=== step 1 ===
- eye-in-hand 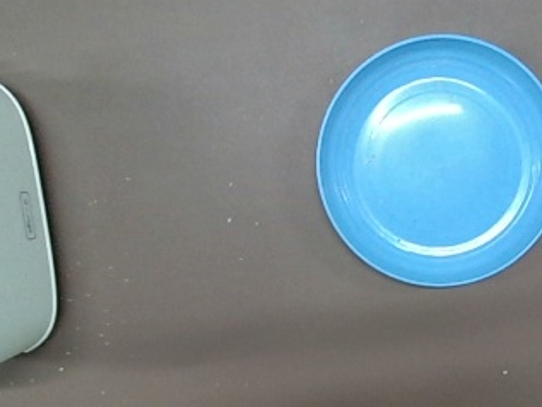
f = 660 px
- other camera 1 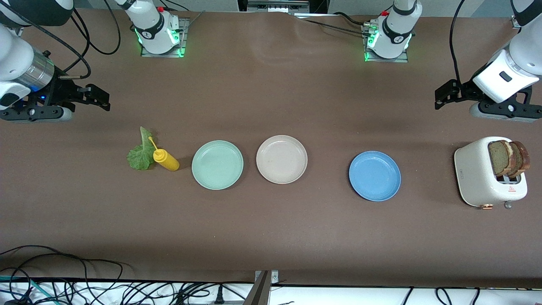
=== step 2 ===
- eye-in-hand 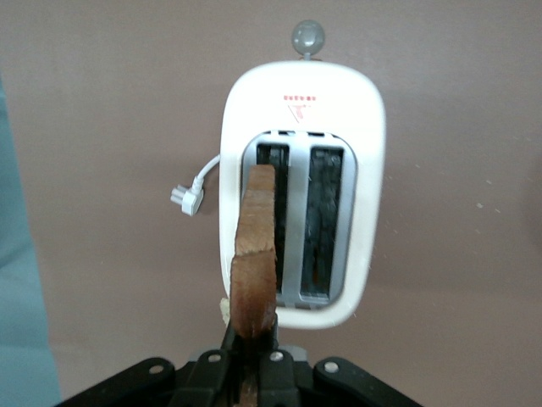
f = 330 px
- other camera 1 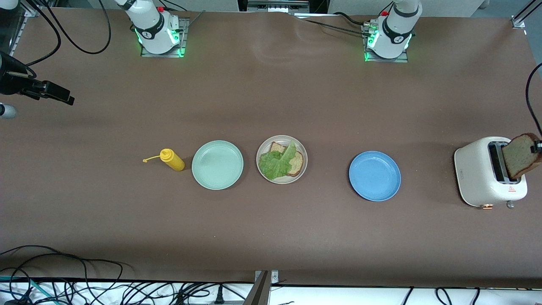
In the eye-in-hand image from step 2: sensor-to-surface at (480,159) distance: 382 mm.
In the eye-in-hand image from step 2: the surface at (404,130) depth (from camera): 385 mm.
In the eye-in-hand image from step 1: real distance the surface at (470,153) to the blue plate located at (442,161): 25 mm.
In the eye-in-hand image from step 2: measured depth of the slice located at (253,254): 138 mm.
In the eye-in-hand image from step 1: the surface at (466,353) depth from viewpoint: 549 mm.
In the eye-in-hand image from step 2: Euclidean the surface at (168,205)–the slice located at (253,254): 336 mm.
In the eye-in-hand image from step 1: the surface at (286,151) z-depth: 562 mm.
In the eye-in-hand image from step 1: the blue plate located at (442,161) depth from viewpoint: 535 mm.
